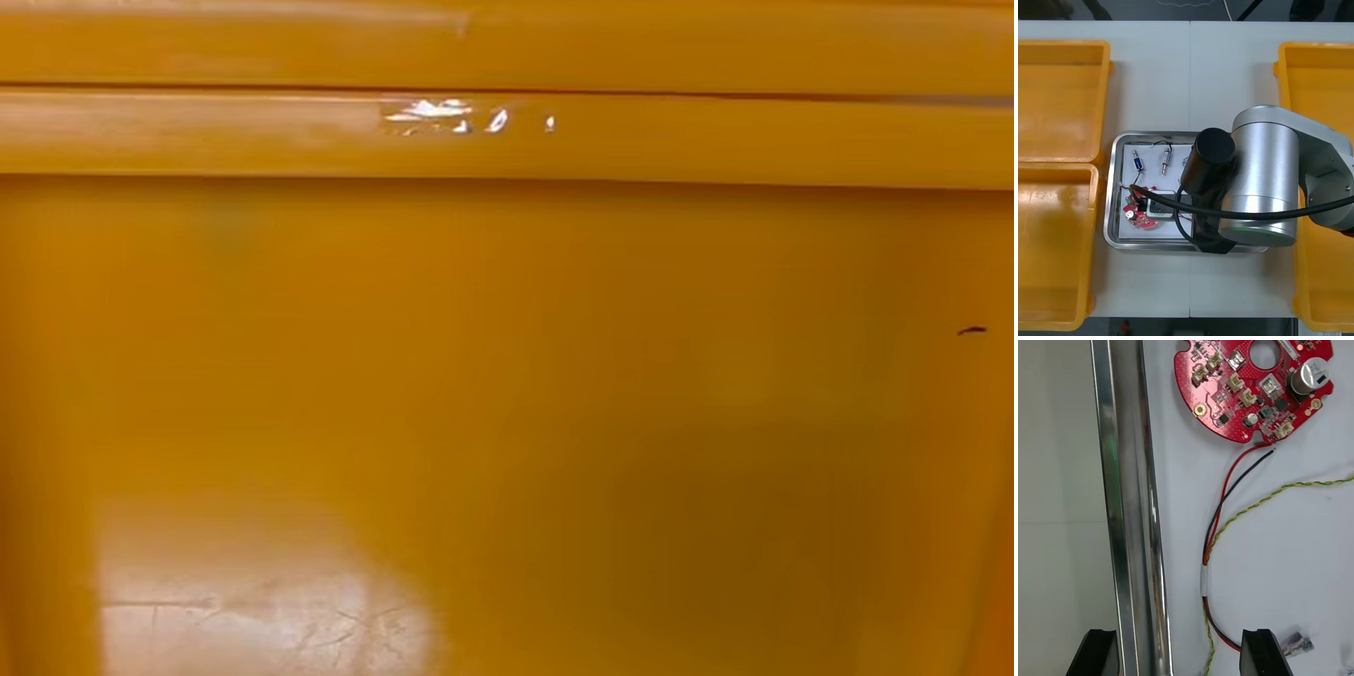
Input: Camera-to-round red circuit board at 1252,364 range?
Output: The picture puts the round red circuit board at 1252,364 at a depth of 15.8 cm.
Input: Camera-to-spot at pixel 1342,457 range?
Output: The picture puts the spot at pixel 1342,457 at a depth of 17.5 cm.
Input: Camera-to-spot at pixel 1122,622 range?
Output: The picture puts the spot at pixel 1122,622 at a depth of 17.7 cm.
